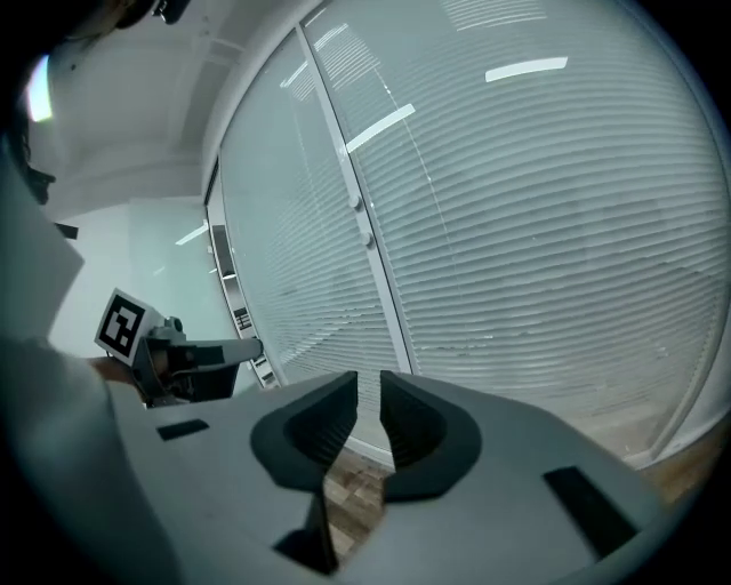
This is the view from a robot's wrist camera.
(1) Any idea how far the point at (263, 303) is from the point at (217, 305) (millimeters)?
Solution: 1454 millimeters
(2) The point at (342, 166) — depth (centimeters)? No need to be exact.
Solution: 43 centimeters
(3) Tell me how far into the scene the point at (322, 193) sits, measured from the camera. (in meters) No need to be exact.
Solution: 0.50 meters
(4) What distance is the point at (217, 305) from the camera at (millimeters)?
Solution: 1757 millimeters
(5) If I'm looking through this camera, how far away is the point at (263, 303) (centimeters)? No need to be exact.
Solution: 97 centimeters
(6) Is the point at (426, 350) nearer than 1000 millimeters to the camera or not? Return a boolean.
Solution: true
